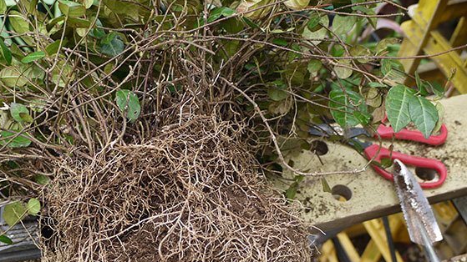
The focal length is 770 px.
The point at (186, 107) lies at roughly 83.3 centimeters from the camera.
Seen from the camera, the red-handled scissors seen at (383, 152) lie at a depth of 98.6 centimeters.
The distance from the camera to the scissors handle seen at (407, 160) is 98.1 centimeters.
The distance from the camera to the metal trowel blade seen at (415, 206) comes out to 93.9 centimeters.
The range from the camera to the point at (71, 128) is 83.2 centimeters.
